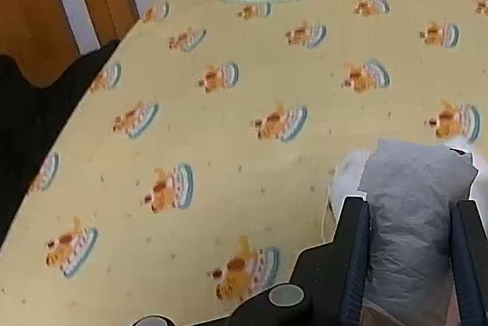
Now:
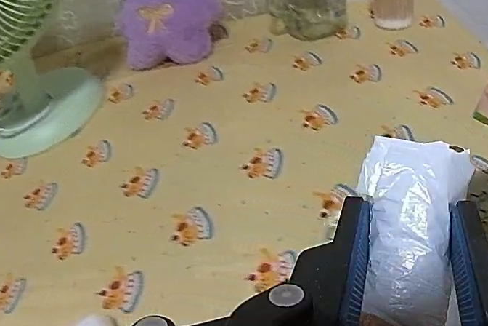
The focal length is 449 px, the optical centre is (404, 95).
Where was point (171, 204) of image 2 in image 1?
[486, 54]
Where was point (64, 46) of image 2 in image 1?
out of view
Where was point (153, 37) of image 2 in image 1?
out of view
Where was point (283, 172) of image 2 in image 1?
out of view
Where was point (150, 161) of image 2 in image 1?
[444, 19]
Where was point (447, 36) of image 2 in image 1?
out of view
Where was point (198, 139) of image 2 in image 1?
out of view
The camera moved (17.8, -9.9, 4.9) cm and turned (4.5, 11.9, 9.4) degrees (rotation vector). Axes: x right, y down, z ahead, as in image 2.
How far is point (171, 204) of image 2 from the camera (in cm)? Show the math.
In image 1: (486, 54)
Lens distortion: too large to triangulate
Depth by eye: about 32.5 cm
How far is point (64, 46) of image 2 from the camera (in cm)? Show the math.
In image 1: out of view, so can't triangulate
Depth by eye: about 53.7 cm
